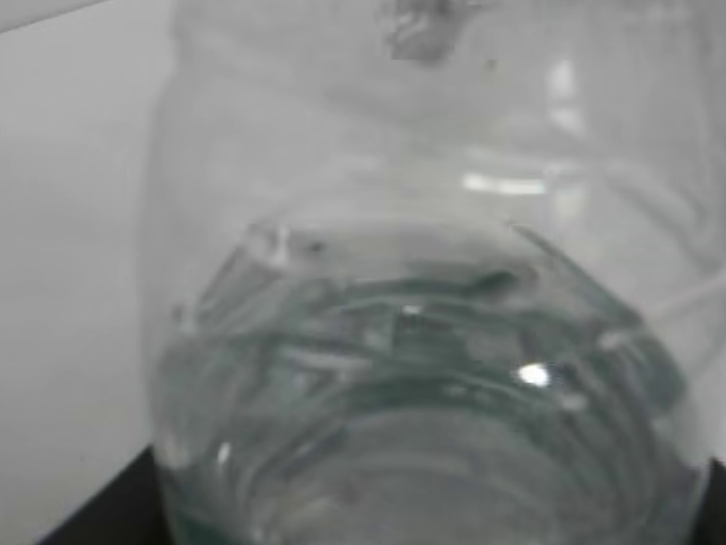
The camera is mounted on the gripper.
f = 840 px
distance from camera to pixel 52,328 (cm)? Roughly 23.7 centimeters.
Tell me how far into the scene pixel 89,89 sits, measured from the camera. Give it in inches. It's roughly 15.7 inches from the lens.
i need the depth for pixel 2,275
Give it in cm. Looks like 25.9 centimeters.
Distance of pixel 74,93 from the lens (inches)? It's about 15.6 inches away.
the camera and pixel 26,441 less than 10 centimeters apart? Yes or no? no
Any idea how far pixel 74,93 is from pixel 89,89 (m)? About 0.007 meters, straight-line.
